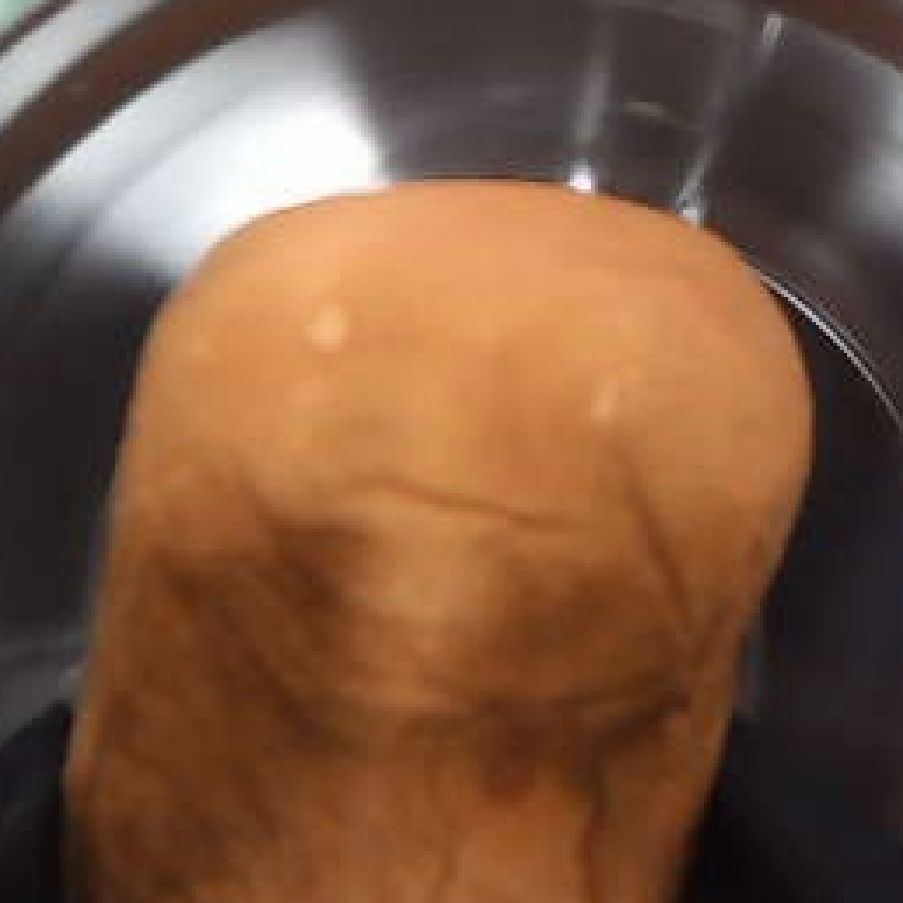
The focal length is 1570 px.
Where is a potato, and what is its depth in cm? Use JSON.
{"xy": [425, 666], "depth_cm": 9.8}
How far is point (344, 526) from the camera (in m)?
0.098
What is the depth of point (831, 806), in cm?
10.1
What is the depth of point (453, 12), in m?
0.165
